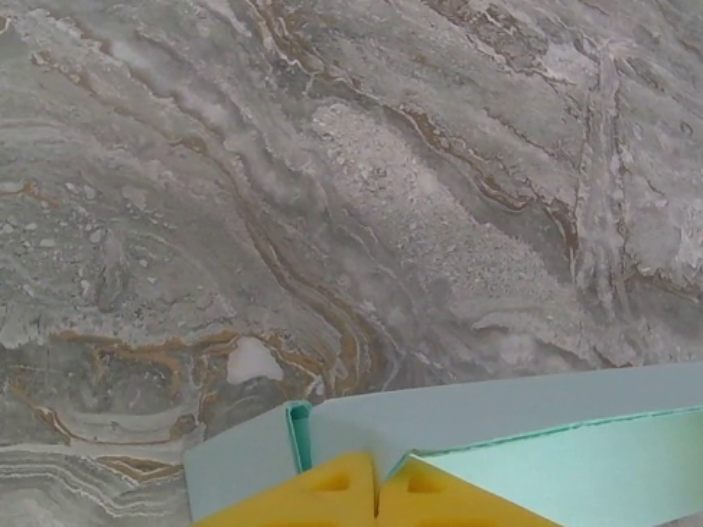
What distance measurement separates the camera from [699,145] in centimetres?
41.8

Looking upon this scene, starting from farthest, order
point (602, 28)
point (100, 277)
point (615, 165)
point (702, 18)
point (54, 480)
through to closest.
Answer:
point (702, 18) → point (602, 28) → point (615, 165) → point (100, 277) → point (54, 480)

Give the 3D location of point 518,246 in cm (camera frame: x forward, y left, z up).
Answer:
(29.8, -8.9, 0.9)

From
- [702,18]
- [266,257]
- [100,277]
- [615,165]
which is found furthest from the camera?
[702,18]

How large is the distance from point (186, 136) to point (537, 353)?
19.4 centimetres

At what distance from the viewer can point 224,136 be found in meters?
0.240

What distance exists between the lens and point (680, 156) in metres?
0.400

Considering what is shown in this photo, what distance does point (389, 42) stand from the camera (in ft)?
0.989

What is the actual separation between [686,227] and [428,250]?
0.720 feet

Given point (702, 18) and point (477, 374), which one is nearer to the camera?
point (477, 374)

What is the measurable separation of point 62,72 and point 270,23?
9.7cm

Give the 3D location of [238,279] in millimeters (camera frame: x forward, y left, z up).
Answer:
(223, 44, -6)

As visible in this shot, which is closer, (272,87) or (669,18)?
(272,87)

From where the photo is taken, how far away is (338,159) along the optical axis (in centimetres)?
26.3

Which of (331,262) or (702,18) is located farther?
(702,18)

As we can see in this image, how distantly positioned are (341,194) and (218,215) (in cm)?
5.8

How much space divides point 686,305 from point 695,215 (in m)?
0.075

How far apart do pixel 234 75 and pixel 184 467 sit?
163 millimetres

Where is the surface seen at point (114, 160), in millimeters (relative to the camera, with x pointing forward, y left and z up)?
(216, 89, 39)

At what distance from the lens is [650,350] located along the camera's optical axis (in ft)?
1.056

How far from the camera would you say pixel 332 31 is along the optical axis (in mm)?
286

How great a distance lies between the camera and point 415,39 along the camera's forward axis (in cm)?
31.1

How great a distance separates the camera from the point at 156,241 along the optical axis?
0.700ft
